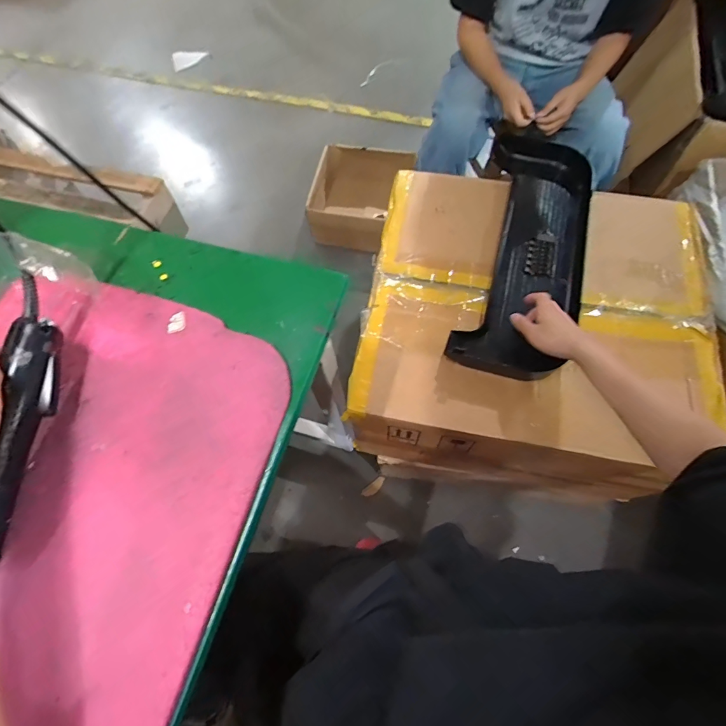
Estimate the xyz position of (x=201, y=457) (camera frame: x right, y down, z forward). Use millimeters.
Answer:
(-139, 81, 348)

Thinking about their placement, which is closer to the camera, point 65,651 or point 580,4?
point 65,651

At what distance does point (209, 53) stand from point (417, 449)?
7.582 ft

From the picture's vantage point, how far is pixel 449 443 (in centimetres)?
65.6

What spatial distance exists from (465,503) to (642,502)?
391 mm

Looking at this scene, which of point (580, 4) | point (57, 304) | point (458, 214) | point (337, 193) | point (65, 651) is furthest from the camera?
point (337, 193)

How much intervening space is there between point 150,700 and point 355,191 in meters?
1.50

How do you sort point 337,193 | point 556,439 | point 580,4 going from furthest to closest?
point 337,193, point 580,4, point 556,439

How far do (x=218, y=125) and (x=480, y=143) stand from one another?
129.7cm

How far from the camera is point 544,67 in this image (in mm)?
1041

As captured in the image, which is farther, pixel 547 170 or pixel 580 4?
pixel 580 4

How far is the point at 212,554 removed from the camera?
31.5 centimetres

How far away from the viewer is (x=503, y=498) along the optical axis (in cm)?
103.5

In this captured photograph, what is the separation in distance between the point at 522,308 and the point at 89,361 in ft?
2.03

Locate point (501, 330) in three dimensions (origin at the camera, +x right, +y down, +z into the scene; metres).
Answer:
(0.236, -0.056, 0.688)

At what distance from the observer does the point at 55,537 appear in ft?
1.07

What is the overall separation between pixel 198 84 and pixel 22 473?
208.9 centimetres

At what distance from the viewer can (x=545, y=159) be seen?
2.676 ft

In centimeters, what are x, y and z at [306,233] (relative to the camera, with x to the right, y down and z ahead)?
(-20.2, -46.4, 144.9)

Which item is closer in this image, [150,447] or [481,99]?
[150,447]

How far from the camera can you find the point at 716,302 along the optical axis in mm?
697

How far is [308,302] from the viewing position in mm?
412

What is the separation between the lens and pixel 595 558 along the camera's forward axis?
1006 millimetres
